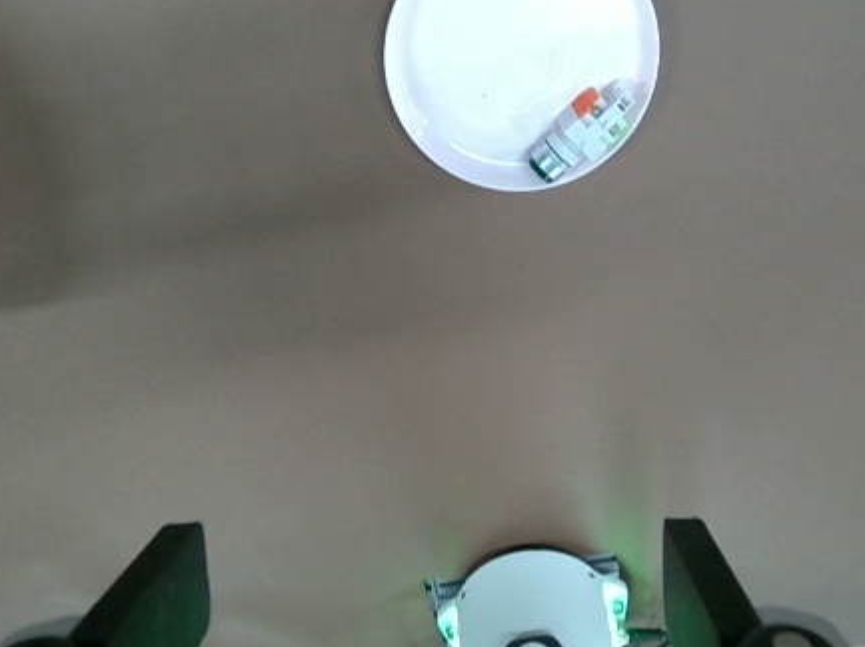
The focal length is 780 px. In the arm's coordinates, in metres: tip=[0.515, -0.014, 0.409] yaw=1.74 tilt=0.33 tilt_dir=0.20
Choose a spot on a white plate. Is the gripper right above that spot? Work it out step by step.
White plate: at (524, 12)
Going straight down, the gripper lands at: (455, 80)
Offset right in the picture ≈ 0.048 m
Offset up in the picture ≈ 0.045 m
Picture right, in the arm's axes = (cos(yaw), sin(yaw)) = (cos(1.74), sin(1.74)) = (-0.168, 0.986)
Picture up, in the arm's axes = (-sin(yaw), cos(yaw)) = (-0.986, -0.168)
Move = offset right · picture right + offset up · picture up = 0.048 · (-0.168, 0.986) + 0.045 · (-0.986, -0.168) = (-0.052, 0.040) m
Goal = tip + move = (0.515, -0.014) + (-0.052, 0.040) = (0.463, 0.026) m
Length of the move = √((-0.052)² + 0.040²) = 0.066 m
Lined up (within 0.02 m)? 0.066 ≥ 0.02, so no
